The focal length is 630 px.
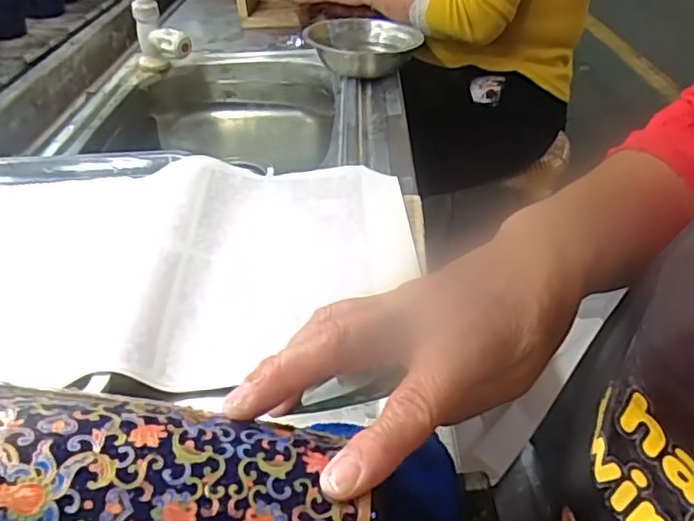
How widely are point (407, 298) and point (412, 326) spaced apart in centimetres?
2.4

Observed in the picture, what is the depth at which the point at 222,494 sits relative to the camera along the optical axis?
0.21 m

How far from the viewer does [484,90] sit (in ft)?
3.38

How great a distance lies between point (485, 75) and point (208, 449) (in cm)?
94.6

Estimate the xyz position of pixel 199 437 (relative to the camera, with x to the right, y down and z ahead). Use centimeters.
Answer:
(-5.1, 6.2, 22.7)

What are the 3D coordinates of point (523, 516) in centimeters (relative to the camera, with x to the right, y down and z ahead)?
(10.3, 14.9, 36.7)

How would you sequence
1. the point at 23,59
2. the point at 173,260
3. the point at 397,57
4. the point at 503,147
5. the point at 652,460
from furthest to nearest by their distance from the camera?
the point at 503,147 → the point at 23,59 → the point at 397,57 → the point at 173,260 → the point at 652,460

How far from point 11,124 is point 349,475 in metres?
0.71

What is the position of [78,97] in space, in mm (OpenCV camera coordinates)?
(-389, -238, 933)

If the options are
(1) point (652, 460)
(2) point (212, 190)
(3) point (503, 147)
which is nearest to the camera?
(1) point (652, 460)

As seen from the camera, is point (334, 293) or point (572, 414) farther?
point (334, 293)

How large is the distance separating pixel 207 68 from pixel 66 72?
19.8 cm

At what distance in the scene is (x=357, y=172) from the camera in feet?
2.02

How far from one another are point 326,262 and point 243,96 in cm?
57.6

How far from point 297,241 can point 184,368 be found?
15.5cm

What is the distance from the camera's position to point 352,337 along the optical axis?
9.69 inches

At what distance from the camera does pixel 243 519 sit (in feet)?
0.69

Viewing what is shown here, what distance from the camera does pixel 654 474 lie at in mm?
213

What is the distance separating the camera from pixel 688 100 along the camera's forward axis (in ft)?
1.27

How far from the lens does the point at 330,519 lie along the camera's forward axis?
0.22 meters

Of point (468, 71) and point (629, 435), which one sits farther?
point (468, 71)

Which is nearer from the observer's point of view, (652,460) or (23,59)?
(652,460)

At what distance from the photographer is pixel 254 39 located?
1.06 m
